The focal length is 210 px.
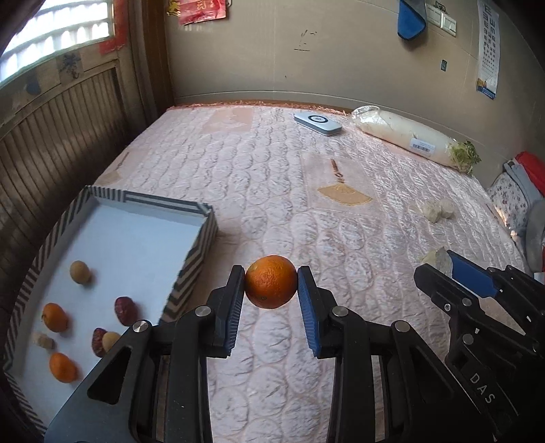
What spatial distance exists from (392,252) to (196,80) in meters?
0.77

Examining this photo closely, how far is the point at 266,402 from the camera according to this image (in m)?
0.12

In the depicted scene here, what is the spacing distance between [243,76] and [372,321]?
749 millimetres

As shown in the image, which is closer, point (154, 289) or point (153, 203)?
point (154, 289)

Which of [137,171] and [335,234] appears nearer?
[335,234]

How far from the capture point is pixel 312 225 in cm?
22.9

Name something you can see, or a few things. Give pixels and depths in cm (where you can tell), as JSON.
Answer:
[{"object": "round orange citrus fruit", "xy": [271, 286], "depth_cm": 11.2}, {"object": "slatted wooden wall panel", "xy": [51, 143]}, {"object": "pale pink quilted mattress", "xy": [273, 177], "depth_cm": 28.3}, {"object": "white floor", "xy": [149, 248], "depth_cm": 20.0}]

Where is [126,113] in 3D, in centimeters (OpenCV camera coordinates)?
(-42.3, -32.5, 45.4)

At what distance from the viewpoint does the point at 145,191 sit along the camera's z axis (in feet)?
0.86

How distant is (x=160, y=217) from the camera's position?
8.85 inches

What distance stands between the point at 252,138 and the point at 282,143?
0.06 m

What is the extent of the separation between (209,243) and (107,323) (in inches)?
5.41

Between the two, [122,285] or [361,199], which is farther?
[361,199]

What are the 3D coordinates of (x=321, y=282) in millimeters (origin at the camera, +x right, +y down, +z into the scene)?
(48, 55, 185)

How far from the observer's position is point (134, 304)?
15.8cm

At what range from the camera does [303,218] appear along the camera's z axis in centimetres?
23.6

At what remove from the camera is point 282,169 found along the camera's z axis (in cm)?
29.5

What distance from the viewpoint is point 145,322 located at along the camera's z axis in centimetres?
6.9
